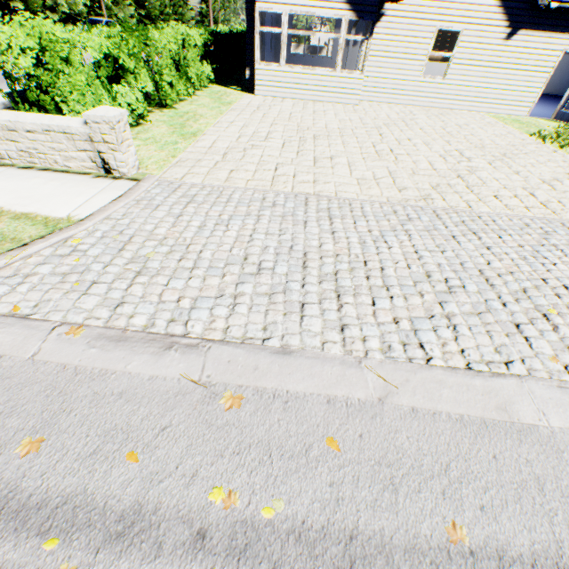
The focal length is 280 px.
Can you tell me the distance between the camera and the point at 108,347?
7.71ft

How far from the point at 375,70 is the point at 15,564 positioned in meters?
15.1

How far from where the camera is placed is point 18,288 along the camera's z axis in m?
2.76

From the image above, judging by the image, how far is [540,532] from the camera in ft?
5.40

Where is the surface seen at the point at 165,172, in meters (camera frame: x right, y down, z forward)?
(-2.14, -2.01, 5.13)

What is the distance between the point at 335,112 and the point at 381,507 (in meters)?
11.3

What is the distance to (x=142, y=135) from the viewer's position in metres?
6.63

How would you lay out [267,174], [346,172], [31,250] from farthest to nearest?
[346,172]
[267,174]
[31,250]

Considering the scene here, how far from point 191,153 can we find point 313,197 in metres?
3.01

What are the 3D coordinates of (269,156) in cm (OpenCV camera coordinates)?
(-32, -280, 620)

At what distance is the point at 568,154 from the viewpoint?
26.6 feet

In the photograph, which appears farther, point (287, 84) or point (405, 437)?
point (287, 84)

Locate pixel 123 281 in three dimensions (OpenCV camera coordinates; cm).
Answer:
(-166, -3, 292)

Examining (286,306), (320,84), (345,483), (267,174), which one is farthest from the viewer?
(320,84)

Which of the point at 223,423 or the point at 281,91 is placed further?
the point at 281,91

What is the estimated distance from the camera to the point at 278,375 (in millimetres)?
2262

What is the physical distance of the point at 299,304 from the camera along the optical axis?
9.32 ft

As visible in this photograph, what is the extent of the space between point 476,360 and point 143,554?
2717 millimetres

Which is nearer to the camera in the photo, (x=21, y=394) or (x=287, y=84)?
(x=21, y=394)

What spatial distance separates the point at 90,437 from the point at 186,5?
69.9m

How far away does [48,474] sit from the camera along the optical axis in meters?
1.68

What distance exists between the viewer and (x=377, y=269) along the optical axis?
3303mm

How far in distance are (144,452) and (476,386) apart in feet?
8.25
